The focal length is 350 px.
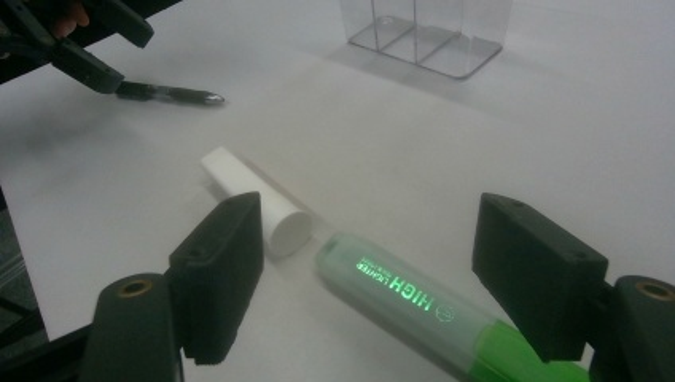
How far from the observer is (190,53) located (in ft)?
1.219

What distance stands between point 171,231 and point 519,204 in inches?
7.77

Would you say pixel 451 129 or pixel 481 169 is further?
pixel 451 129

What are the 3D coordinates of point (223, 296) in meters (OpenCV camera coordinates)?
(-0.023, 0.021, 0.069)

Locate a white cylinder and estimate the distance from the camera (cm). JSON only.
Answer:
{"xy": [276, 214], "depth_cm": 17.4}

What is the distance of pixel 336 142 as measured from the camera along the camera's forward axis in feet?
0.785

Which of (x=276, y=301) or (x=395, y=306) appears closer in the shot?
(x=395, y=306)

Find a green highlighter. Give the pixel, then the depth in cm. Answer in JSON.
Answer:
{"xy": [414, 300], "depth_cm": 14.5}

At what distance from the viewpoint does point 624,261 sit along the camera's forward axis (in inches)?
6.05

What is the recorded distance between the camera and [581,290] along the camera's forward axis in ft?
0.220

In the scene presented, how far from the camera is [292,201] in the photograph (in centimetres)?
21.3

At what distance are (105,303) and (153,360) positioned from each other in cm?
1.9

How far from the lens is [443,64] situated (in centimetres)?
26.0

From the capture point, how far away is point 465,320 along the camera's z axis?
13.6 centimetres

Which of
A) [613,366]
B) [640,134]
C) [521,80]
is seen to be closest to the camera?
[613,366]

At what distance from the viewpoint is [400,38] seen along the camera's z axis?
0.273 metres

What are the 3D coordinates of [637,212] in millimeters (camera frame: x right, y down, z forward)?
(146, 11, 167)

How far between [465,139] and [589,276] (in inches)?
6.45

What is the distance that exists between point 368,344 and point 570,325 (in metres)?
0.098
